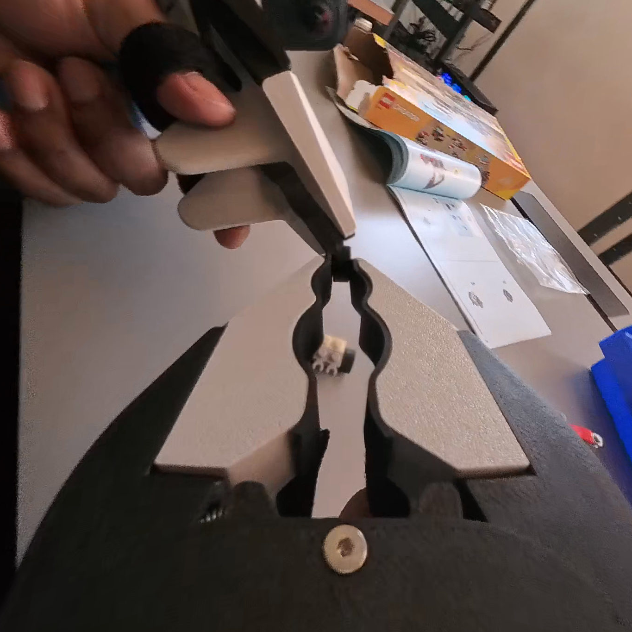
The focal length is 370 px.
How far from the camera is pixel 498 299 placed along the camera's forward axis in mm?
360

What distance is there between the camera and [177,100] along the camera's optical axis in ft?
0.430

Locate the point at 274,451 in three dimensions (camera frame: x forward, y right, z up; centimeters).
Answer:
(7.0, -0.7, -2.4)

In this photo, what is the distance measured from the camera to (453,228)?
39.7 cm

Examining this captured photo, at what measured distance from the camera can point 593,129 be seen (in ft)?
7.301

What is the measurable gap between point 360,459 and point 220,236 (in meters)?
0.134

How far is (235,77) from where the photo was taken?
144 millimetres

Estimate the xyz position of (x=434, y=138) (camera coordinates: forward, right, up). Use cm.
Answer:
(46.5, 15.9, 23.6)

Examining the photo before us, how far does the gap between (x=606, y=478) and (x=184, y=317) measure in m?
0.183

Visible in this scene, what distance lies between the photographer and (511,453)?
0.219 ft

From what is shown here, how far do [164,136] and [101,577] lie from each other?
13.5cm

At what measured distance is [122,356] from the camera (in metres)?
0.176

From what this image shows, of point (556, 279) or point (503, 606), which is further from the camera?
point (556, 279)

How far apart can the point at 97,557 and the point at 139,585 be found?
0.43 inches

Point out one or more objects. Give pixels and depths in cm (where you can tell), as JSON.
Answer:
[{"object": "clear plastic bag", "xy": [528, 248]}, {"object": "open instruction booklet", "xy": [478, 281], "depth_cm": 36.1}, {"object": "lego box", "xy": [446, 132], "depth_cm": 45.7}]

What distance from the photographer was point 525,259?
0.439 meters
